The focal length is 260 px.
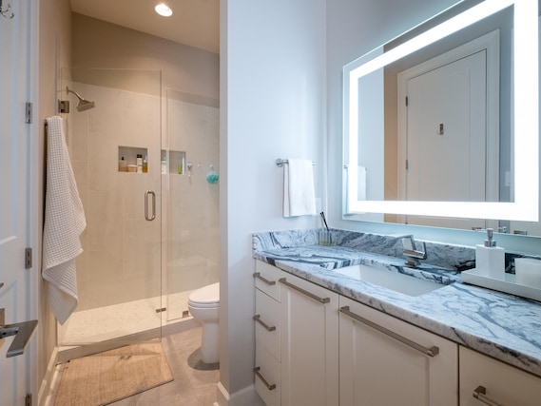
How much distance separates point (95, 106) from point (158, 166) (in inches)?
28.1

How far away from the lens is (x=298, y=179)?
5.12 ft

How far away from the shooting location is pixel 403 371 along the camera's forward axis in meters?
0.70

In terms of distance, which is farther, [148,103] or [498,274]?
[148,103]

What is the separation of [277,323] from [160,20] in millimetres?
2784

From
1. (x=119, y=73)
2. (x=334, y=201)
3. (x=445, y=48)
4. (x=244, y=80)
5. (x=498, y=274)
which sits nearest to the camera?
(x=498, y=274)

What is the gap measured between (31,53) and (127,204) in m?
1.48

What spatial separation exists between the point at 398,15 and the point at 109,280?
9.87 feet

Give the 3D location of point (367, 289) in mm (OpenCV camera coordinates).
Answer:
(322, 286, 849)

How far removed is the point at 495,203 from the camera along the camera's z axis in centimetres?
99

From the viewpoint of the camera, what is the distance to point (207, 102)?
9.02 ft

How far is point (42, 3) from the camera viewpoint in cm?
143

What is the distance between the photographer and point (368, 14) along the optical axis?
59.5 inches

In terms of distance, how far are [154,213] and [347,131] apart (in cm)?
193

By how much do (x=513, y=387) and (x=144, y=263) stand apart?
269cm

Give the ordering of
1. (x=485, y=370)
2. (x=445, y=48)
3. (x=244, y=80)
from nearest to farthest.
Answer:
1. (x=485, y=370)
2. (x=445, y=48)
3. (x=244, y=80)

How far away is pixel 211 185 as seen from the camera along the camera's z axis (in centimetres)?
277

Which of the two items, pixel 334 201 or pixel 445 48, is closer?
pixel 445 48

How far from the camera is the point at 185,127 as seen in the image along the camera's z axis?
8.77 ft

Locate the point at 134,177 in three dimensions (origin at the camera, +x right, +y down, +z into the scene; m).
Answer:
(-1.29, -0.25, 2.55)

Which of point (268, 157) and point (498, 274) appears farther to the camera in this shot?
point (268, 157)

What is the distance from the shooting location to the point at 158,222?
2573 millimetres

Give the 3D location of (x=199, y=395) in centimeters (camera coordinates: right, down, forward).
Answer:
(-43, 116, 159)
